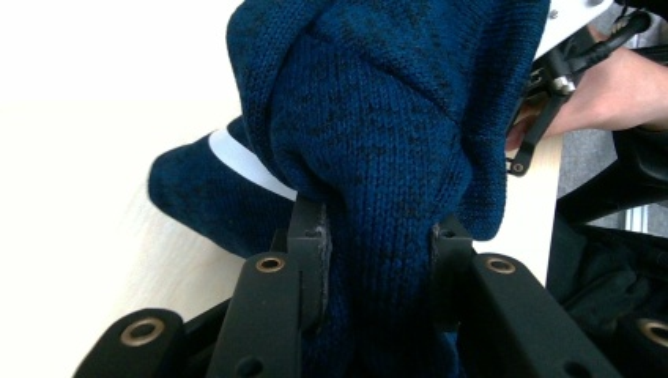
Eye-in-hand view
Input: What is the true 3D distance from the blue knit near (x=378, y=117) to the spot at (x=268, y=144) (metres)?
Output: I get 0.034 metres.
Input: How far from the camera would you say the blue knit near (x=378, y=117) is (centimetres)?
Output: Roughly 7.7 centimetres from the viewpoint.
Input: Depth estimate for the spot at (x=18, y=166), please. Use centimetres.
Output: Close to 21.4 centimetres.
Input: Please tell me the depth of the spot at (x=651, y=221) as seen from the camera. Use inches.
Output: Close to 44.8 inches.
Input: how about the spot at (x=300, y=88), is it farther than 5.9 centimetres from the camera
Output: yes
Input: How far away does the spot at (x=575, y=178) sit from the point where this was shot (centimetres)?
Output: Approximately 126.4 centimetres.
